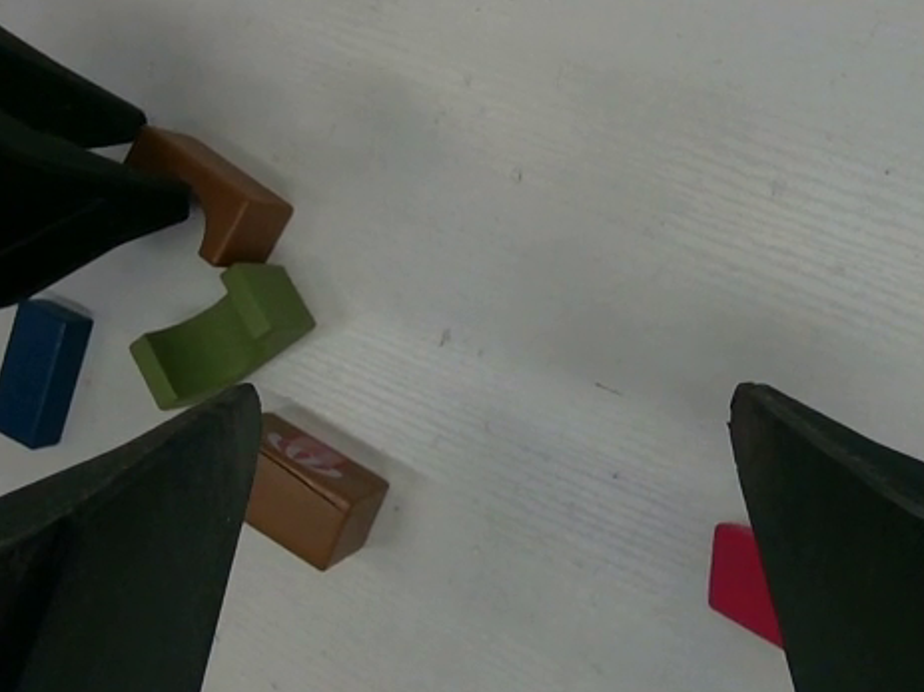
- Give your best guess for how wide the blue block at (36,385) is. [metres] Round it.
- I'd put it at 0.03 metres.
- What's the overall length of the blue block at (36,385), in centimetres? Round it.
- About 6 centimetres.
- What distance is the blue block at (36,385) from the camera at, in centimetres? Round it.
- About 33 centimetres.
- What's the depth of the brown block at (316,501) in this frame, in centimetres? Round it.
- Maybe 27 centimetres.
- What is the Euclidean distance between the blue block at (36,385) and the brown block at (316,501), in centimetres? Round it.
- It comes to 15 centimetres.
